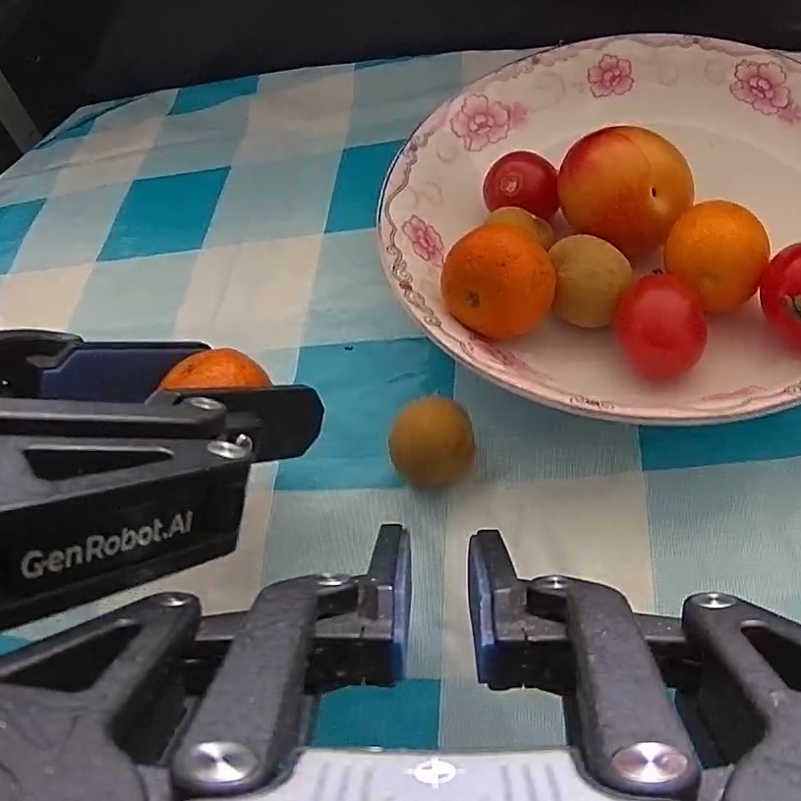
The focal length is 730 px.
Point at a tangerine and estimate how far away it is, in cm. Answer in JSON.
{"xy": [500, 280], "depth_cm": 19.8}
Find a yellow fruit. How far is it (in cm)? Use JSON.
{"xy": [429, 439], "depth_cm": 19.8}
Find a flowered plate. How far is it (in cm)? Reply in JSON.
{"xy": [768, 134], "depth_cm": 24.9}
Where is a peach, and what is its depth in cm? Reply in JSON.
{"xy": [625, 182], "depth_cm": 21.0}
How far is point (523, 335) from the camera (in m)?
0.210
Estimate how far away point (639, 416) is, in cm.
17.1
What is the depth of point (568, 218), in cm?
22.7
